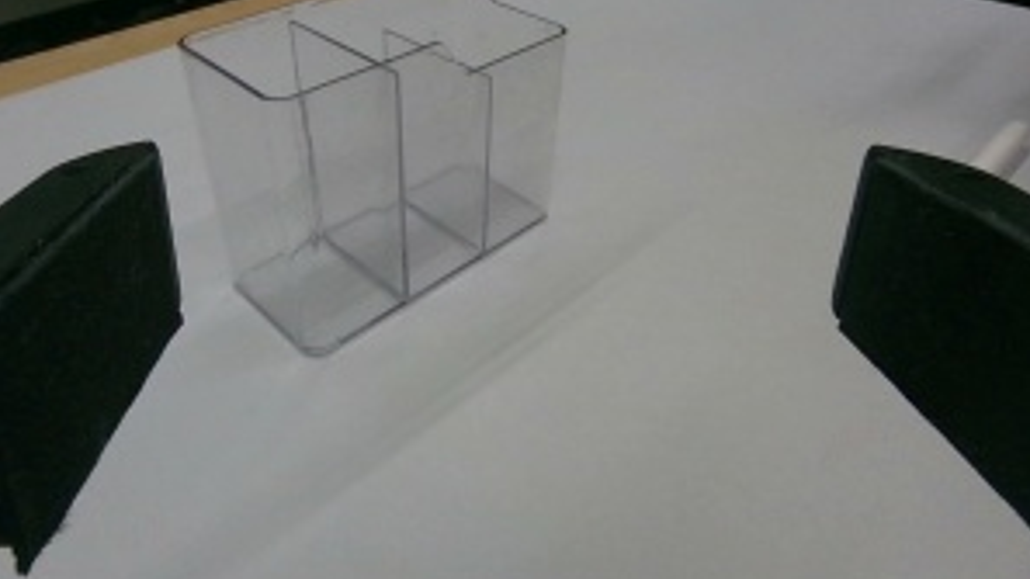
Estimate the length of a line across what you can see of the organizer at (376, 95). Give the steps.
Actual span: about 12.9 cm
Opposite edges: (221, 203), (555, 110)
Apparent span = sqrt((555 - 221)^2 + (203 - 110)^2) = 347 px
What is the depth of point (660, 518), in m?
0.216
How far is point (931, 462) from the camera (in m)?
0.229
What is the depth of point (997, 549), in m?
0.206
